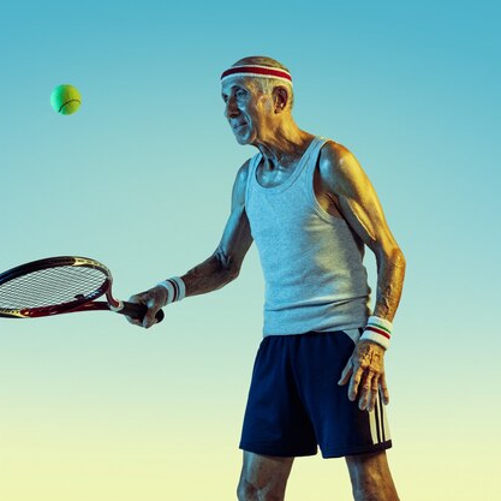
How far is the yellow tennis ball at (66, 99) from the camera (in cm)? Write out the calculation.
Edge pixels: (50, 99), (82, 99)
Physical size ≈ 16.2 cm
Size in pixels = 82 - 50 = 32 px
Focal length ≈ 1090 px
Depth = focal length × physical size / size in pixels = 1090 × 16.2 / 32 = 551.8 cm
